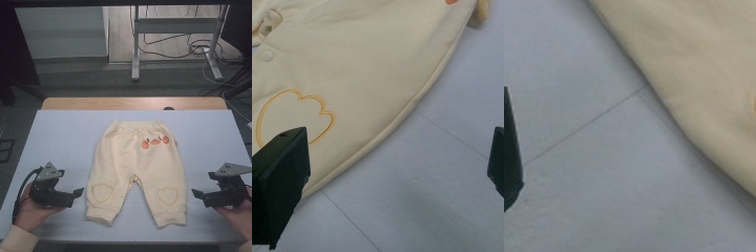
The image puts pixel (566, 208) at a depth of 16 centimetres.
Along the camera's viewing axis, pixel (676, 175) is 17 centimetres out.
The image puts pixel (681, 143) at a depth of 18 centimetres.
